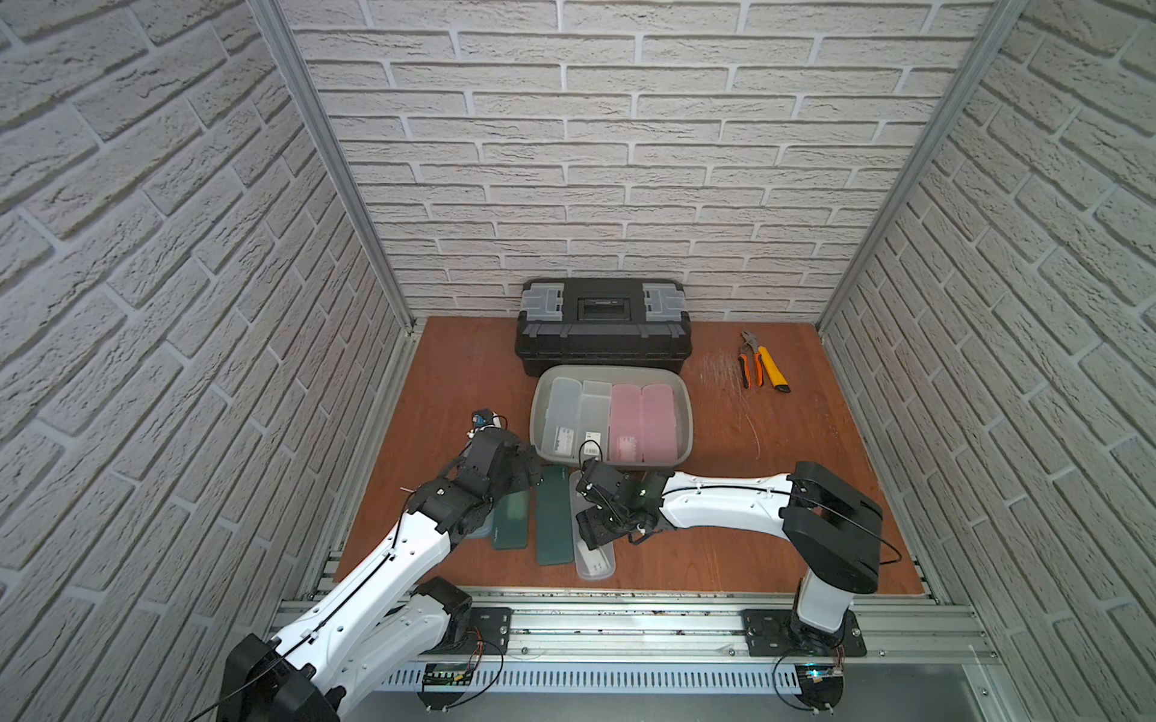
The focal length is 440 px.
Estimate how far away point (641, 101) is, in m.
0.826
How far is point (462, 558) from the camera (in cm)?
83.6
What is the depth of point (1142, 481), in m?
0.535
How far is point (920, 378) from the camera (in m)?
0.896
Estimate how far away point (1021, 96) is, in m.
0.693
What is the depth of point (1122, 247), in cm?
55.0
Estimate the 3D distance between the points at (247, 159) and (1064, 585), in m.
1.377
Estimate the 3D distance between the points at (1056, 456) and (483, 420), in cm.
86.3
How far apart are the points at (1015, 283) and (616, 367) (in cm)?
72.6
